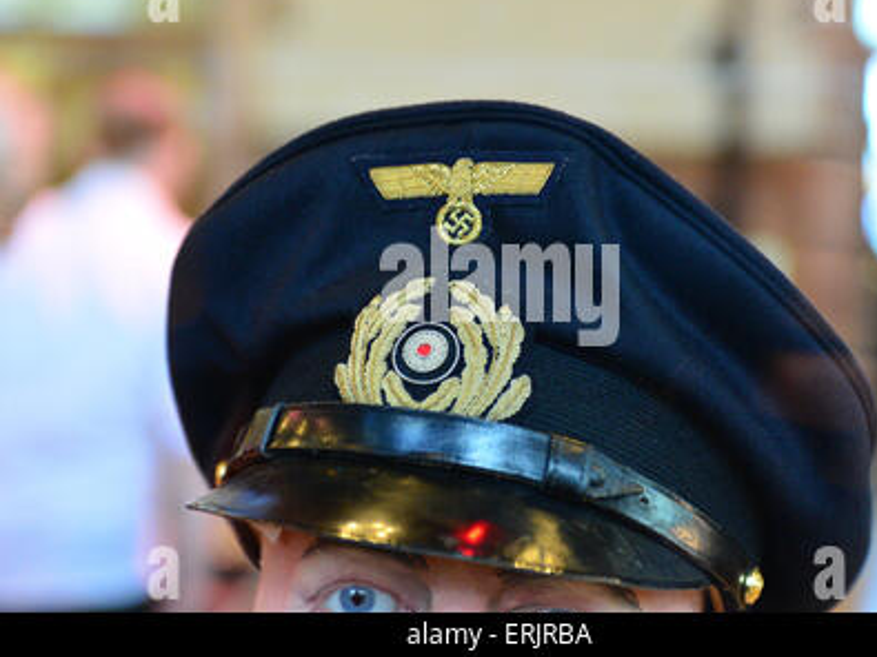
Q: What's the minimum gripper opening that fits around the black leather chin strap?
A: 17 mm
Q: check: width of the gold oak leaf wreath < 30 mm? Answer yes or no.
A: no
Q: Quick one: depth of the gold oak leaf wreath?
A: 753 mm
